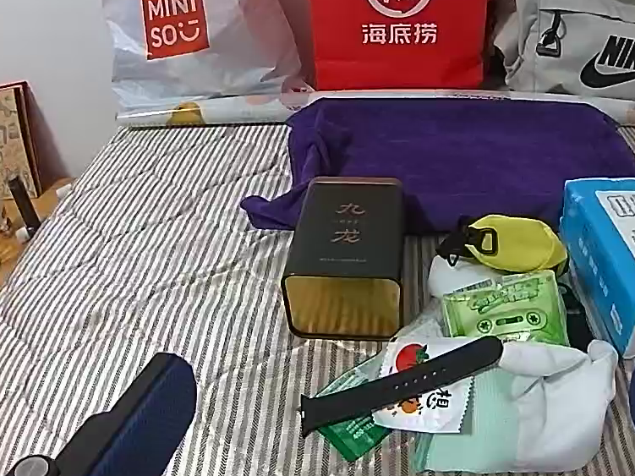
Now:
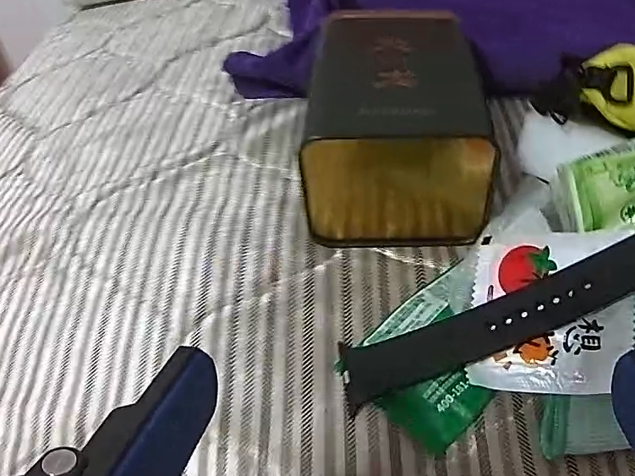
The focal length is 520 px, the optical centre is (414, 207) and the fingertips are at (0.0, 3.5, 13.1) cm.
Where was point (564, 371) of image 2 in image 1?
[427, 419]
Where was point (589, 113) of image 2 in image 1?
[473, 257]
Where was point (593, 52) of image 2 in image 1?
[479, 216]
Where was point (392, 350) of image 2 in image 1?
[330, 401]
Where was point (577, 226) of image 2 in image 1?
[449, 333]
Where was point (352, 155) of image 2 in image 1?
[317, 283]
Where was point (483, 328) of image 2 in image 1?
[381, 391]
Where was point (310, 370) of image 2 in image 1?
[283, 409]
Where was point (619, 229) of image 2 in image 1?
[473, 336]
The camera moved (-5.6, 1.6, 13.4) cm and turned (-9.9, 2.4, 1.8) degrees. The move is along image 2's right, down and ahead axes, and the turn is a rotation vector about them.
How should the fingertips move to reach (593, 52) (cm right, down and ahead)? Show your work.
In image 1: (479, 216)
Lens distortion: too large to triangulate
Depth by eye ≈ 30.7 cm
Right of the camera ≈ 11.4 cm
Down from the camera ≈ -9.8 cm
Offset = (right, down, depth) − fingertips = (11.4, -9.8, 30.7) − (0.0, 3.5, 13.1) = (11.4, -13.3, 17.6) cm
Would the fingertips close on that exact spot? no
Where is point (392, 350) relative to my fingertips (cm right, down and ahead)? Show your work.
In image 1: (330, 401)
Lens distortion: too large to triangulate
Depth by eye ≈ 19.2 cm
Right of the camera = (x − centre x) × depth ÷ focal length = (392 − 414) × 19.2 ÷ 520 = -0.8 cm
Down from the camera = (y − centre y) × depth ÷ focal length = (350 − 207) × 19.2 ÷ 520 = 5.3 cm
Offset = (right, down, depth) − fingertips = (-0.8, 5.3, 19.2) − (0.0, 3.5, 13.1) = (-0.8, 1.8, 6.1) cm
Would the fingertips close on that exact spot? no
